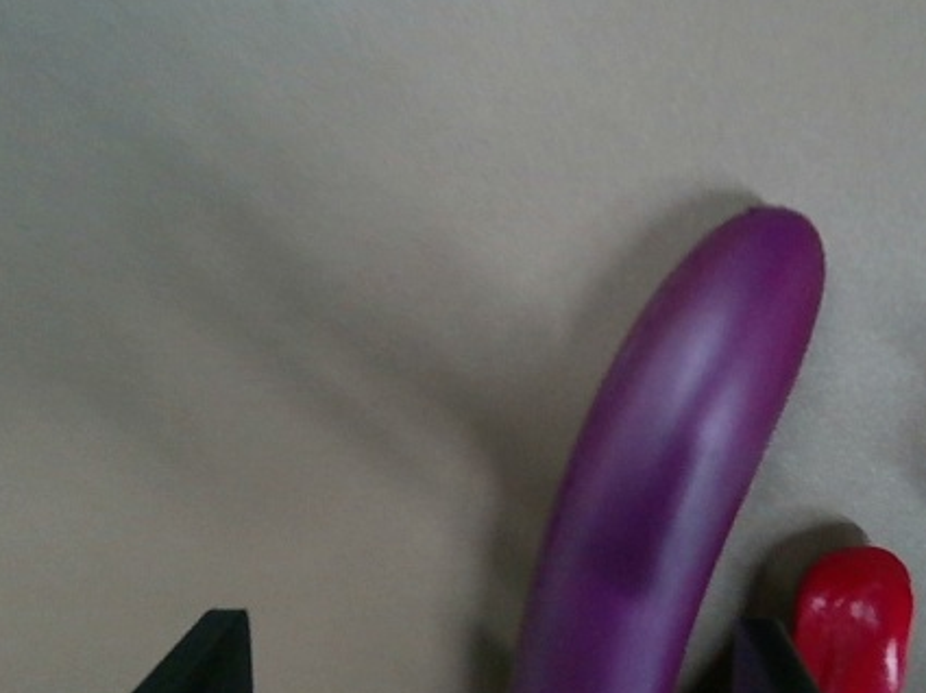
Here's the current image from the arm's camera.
Suppose the chili pepper at x=850, y=628 and the eggplant at x=659, y=535 trade spots. Would the chili pepper at x=850, y=628 then be the one farther right in the image?

no

If I crop a thin strip at a time from the left side, which of the chili pepper at x=850, y=628 or the eggplant at x=659, y=535 stays in the picture longer?

the chili pepper

